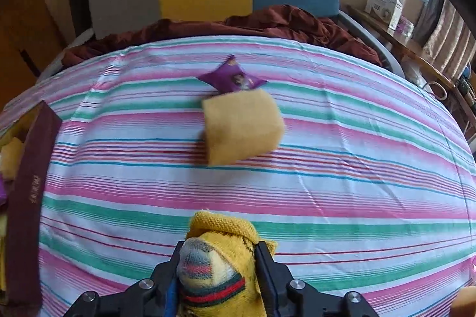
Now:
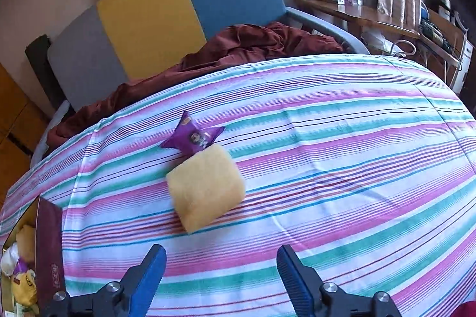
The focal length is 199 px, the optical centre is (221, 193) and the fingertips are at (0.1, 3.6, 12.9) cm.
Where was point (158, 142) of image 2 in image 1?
[191, 75]
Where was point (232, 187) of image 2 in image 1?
[271, 132]
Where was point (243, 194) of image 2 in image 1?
[277, 144]
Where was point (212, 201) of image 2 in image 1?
[247, 138]
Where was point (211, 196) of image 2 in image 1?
[248, 133]
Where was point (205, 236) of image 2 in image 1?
[226, 173]
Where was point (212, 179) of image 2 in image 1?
[251, 116]
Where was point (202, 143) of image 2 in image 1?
[243, 87]
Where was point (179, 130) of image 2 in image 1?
[223, 67]
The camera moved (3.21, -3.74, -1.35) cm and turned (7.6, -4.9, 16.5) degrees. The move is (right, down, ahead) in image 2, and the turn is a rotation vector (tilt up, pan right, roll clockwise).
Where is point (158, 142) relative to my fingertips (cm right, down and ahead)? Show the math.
Match in image 1: (191, 75)
Lens distortion: too large to triangulate
Depth ~ 26.5 cm
Right of the camera ~ -8.9 cm
Down from the camera ~ -7.3 cm
From the fingertips = (right, down, depth) - fingertips = (-8.9, -7.3, 26.5) - (0.1, 3.6, 12.9) = (-9.0, -10.9, 13.6) cm
Would the fingertips close on that exact spot? no
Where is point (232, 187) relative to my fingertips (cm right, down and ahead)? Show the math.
Match in image 1: (271, 132)
Lens distortion: too large to triangulate
Depth ~ 16.8 cm
Right of the camera = (x - centre x) * depth / focal length = (232 - 221) * 16.8 / 199 = 0.9 cm
Down from the camera = (y - centre y) * depth / focal length = (187 - 193) * 16.8 / 199 = -0.5 cm
From the fingertips = (right, down, depth) - fingertips = (0.9, -0.5, 16.8) - (0.1, 3.6, 12.9) = (0.8, -4.1, 3.9) cm
Would the fingertips close on that exact spot? no
